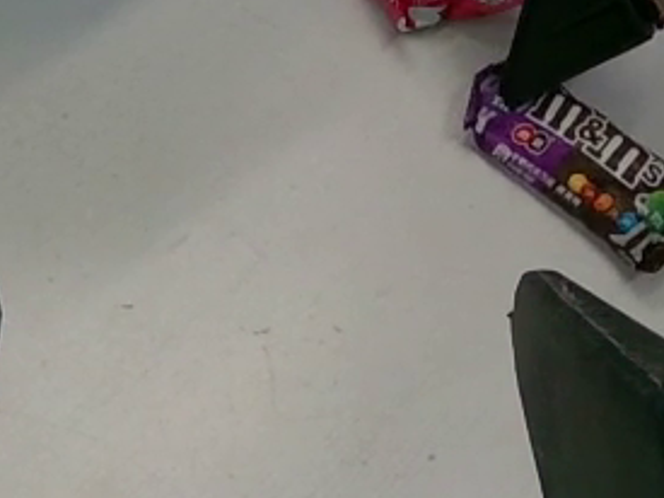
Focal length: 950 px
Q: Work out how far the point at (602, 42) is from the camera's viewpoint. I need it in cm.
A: 43.0 centimeters
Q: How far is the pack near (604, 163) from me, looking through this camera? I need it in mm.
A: 457 millimeters
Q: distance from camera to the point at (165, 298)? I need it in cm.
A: 40.2 centimeters
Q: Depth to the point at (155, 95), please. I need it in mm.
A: 447 millimeters
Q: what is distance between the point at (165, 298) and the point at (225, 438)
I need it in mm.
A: 65 millimeters
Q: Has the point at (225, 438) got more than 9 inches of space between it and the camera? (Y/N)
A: Y
